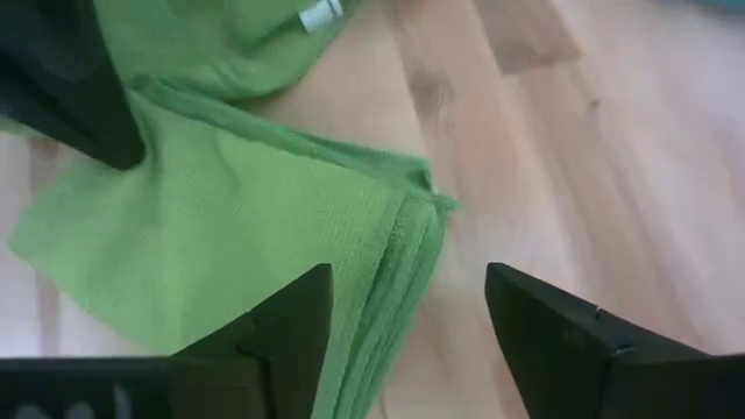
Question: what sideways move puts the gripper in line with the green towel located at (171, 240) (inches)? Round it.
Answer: Compared with the fingertips, the green towel located at (171, 240) sits off to the side by 4 in to the left.

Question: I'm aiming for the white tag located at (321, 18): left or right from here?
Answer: For alignment with the white tag located at (321, 18), the direction of travel is left.

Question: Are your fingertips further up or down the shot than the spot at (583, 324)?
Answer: The fingertips are further up in the shot.

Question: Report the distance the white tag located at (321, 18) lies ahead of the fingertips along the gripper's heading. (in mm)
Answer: Looking down the gripper's axis, the fingertips are behind the white tag located at (321, 18) by 112 mm.

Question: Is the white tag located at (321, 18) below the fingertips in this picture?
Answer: No.

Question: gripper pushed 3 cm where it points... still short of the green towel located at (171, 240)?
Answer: yes

